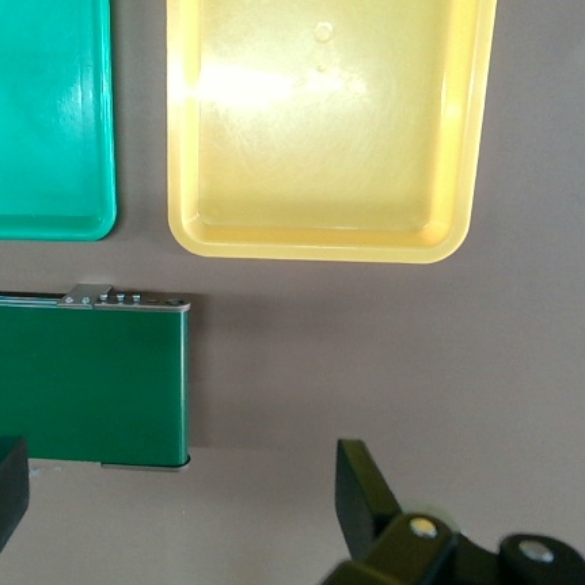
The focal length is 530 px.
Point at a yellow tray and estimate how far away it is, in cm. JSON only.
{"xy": [329, 54], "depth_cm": 45.5}
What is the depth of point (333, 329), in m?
0.51
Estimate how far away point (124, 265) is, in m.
0.51
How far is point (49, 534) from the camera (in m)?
0.59
